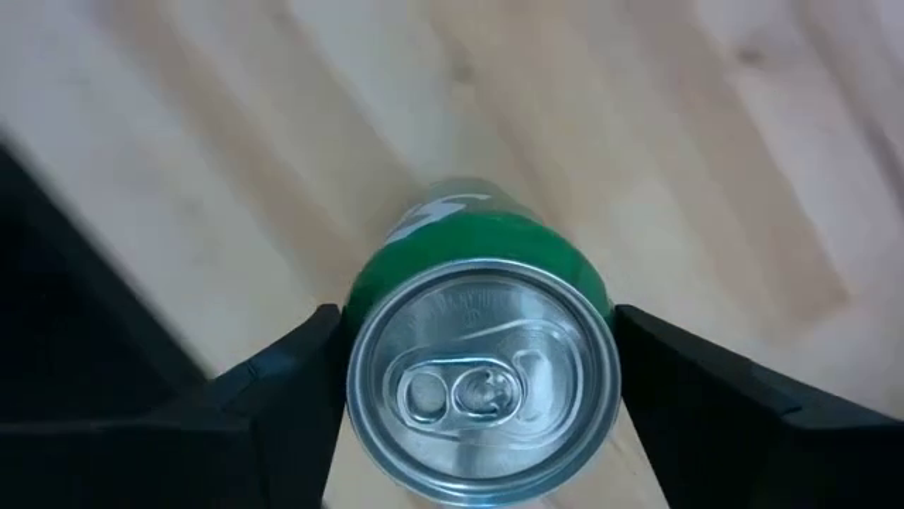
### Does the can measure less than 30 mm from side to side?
nope

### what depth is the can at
92 mm

